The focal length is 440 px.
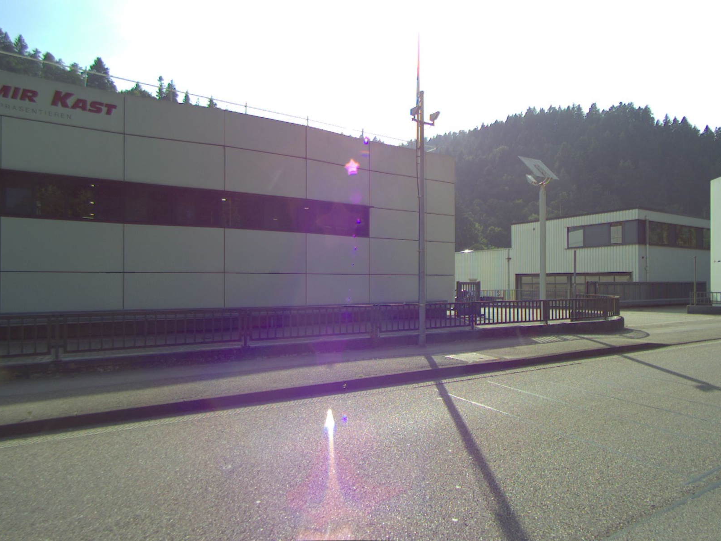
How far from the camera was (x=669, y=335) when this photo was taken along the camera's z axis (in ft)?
36.2

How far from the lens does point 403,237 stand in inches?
757

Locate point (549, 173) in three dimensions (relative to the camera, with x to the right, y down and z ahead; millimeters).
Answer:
(5529, -2720, 13130)

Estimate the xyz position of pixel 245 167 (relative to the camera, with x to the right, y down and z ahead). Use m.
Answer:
(-3.98, -3.39, 15.23)

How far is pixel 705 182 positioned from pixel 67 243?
2730cm

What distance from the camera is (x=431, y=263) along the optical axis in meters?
20.1

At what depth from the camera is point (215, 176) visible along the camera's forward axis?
14682 mm

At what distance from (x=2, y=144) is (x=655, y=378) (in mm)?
15845

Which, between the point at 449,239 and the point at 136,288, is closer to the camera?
the point at 136,288

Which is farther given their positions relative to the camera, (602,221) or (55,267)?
(602,221)

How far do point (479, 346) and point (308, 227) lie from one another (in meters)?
10.0

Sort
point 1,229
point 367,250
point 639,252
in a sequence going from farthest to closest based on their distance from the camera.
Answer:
point 639,252
point 367,250
point 1,229

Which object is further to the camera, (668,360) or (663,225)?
(663,225)

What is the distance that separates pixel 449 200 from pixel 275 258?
9.13 metres

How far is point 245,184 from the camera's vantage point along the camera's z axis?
1518 cm

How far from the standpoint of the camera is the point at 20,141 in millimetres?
12184

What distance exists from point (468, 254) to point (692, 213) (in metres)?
17.1

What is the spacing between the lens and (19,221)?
12.1 metres

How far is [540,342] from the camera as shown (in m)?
8.94

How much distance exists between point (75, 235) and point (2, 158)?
259cm

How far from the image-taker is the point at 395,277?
18990 mm

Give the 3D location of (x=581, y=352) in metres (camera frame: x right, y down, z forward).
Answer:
(4.18, 1.50, 8.47)

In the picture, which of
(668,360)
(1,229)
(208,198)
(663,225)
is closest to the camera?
(668,360)
